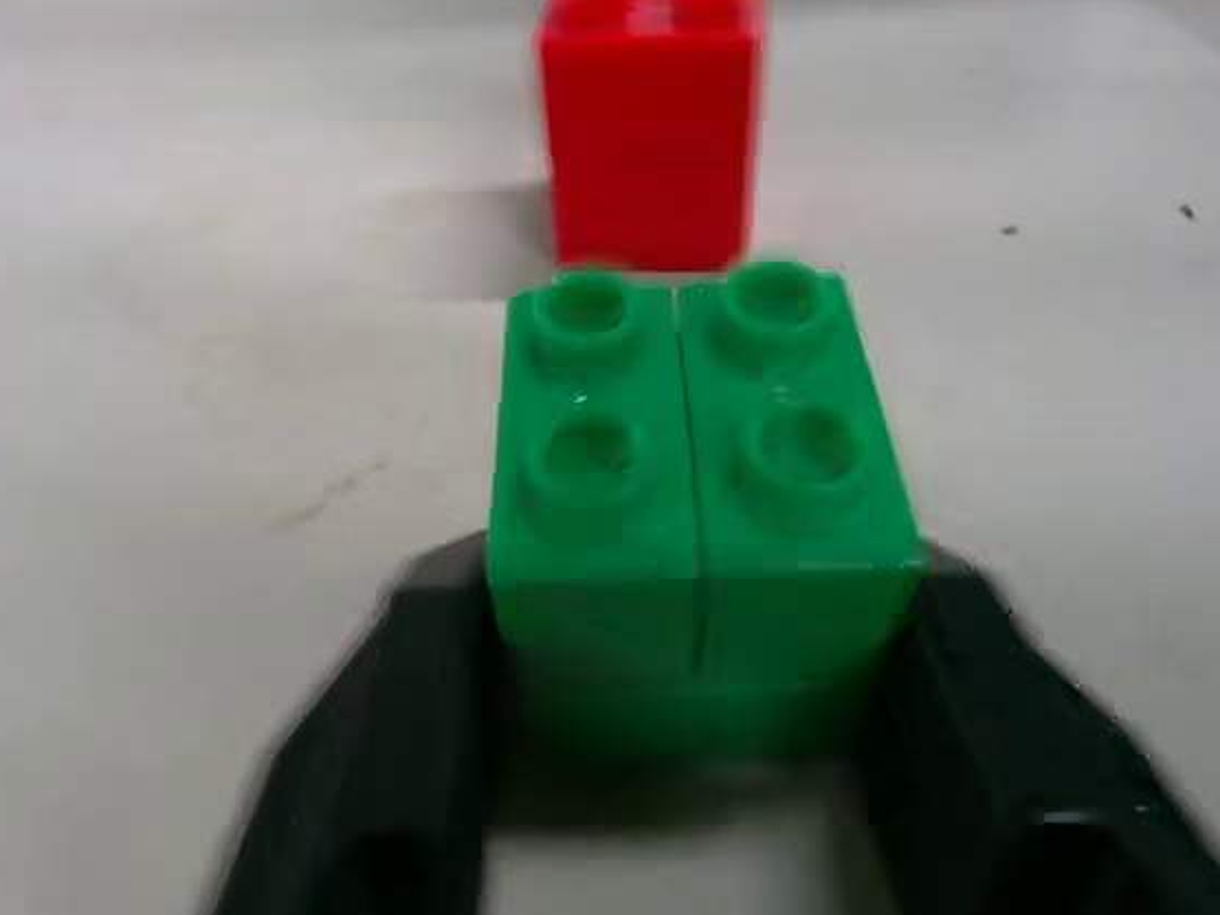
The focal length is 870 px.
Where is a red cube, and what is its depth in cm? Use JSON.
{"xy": [647, 62], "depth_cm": 11.6}
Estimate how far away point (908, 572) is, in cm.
6.9
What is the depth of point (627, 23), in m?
0.117
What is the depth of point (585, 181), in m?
0.130
